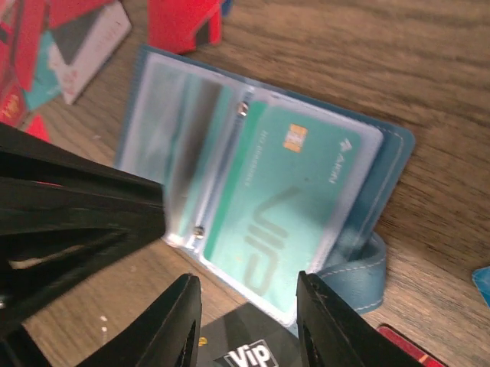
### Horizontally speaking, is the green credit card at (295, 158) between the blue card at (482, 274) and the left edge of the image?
yes

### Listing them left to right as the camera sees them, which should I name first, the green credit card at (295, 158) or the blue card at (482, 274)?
the green credit card

